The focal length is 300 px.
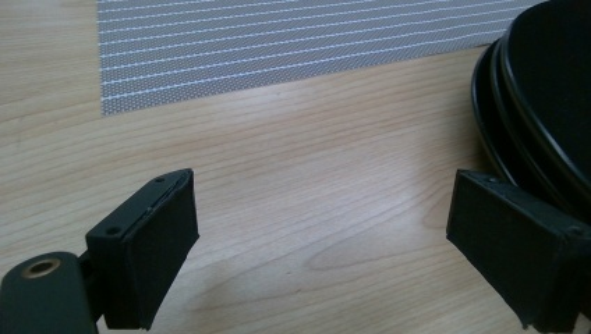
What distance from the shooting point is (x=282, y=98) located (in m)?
0.18

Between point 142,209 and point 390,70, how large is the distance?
0.18 meters

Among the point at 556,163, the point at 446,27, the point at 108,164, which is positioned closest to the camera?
the point at 556,163

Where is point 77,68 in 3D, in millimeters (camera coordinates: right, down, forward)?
(-130, -59, 179)

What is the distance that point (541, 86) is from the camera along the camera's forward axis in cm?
13.7

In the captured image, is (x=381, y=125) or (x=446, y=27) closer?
(x=381, y=125)

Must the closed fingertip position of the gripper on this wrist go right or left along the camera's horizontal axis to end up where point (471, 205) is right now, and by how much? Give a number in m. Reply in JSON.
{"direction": "right", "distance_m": 0.039}

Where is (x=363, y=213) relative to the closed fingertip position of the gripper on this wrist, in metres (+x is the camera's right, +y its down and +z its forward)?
(0.023, 0.015, 0.031)

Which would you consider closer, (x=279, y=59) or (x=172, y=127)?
(x=172, y=127)

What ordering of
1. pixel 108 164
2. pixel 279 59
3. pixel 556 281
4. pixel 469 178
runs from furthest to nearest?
pixel 279 59 > pixel 108 164 > pixel 469 178 > pixel 556 281

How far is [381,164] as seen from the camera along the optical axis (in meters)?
0.16

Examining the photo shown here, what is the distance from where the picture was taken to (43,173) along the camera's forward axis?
0.14 m

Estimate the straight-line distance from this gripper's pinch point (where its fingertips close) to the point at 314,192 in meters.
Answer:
0.04

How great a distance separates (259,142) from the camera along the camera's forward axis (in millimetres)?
162

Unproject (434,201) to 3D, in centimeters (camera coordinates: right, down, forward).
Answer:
(7.0, 1.7, 15.2)

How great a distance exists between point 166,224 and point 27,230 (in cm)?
9.6

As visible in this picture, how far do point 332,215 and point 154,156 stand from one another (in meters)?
0.09

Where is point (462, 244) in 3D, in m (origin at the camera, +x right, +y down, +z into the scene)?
(0.048, 0.022, 0.087)

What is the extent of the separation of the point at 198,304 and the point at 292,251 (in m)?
0.04

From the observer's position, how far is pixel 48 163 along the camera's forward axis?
0.14 m

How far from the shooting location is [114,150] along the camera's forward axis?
5.94 inches

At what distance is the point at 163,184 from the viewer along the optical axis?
82mm

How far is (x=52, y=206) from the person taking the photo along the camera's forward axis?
132mm

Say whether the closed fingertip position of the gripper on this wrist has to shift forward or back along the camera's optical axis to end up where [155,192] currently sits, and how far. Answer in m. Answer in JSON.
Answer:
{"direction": "back", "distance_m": 0.036}

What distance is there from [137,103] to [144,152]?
1.38 inches

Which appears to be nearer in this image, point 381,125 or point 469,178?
point 469,178
